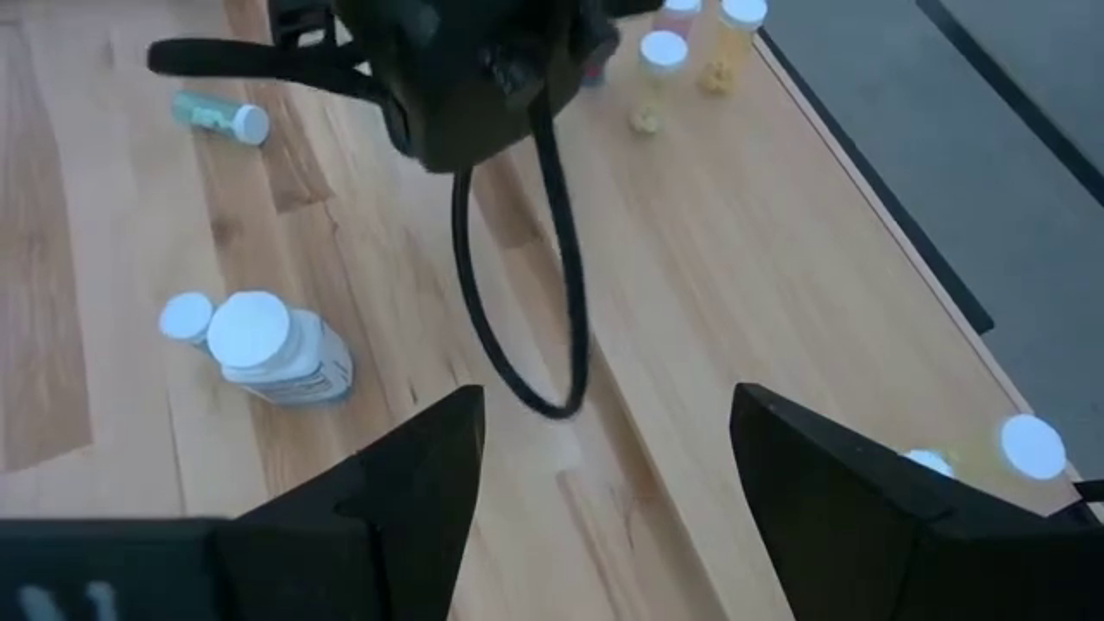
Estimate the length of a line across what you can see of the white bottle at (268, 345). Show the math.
True size ≈ 8.5 cm
Opposite edges: (213, 317), (350, 386)
Apparent size = √((350 − 213)² + (386 − 317)²) = 153 px
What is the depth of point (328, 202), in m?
0.391
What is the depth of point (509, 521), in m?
0.316
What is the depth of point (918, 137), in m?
1.472
